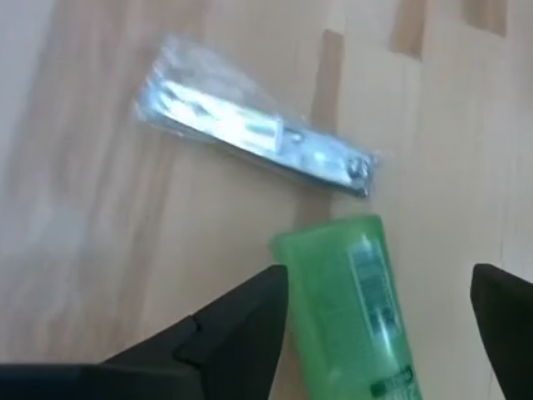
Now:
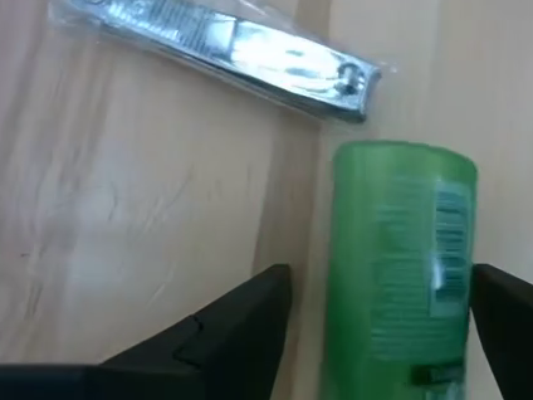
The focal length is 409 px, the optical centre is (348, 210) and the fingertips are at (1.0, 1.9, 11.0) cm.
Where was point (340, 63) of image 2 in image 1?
[351, 157]
